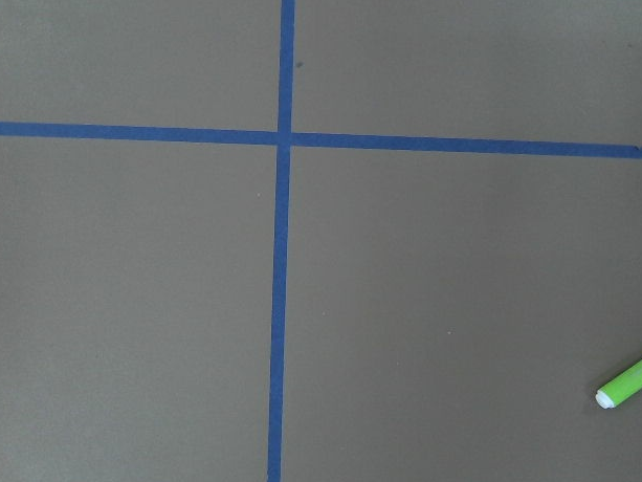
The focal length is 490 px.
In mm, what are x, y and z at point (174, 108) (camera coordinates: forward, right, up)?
(359, -108, 98)

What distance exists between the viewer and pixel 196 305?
36.3 cm

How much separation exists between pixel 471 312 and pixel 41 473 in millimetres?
347

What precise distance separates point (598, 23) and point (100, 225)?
401 mm

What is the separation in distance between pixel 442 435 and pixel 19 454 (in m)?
0.320

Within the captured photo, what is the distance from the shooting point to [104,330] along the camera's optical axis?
36.2 cm

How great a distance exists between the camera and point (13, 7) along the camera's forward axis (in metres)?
0.355

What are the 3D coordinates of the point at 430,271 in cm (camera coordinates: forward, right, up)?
(36.6, 8.3, -2.3)

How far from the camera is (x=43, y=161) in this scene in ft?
1.175

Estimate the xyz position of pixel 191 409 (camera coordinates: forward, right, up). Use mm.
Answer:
(365, -98, -127)

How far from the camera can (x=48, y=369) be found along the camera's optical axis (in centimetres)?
36.2

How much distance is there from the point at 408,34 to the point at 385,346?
9.19 inches

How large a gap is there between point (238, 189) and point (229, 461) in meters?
0.206

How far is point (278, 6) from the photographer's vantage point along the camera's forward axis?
0.358m

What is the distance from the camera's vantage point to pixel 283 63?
1.180 ft

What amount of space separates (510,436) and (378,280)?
15.7cm

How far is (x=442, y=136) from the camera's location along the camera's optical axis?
36.3cm

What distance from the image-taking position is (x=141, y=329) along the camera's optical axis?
36.3cm
